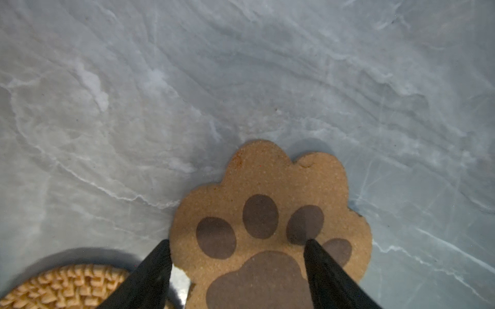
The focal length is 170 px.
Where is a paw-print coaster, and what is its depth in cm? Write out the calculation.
Position in the image: (245, 224)
Edges: (172, 224), (368, 224)
Span in the image = 368 - 172 = 196 px
Actual span ~ 11.4 cm
Distance from the camera = focal length * actual span / span in the image = 170 * 11.4 / 196 = 9.9 cm
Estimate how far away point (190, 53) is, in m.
0.093
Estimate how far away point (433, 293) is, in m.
0.120
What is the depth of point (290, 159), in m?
0.097
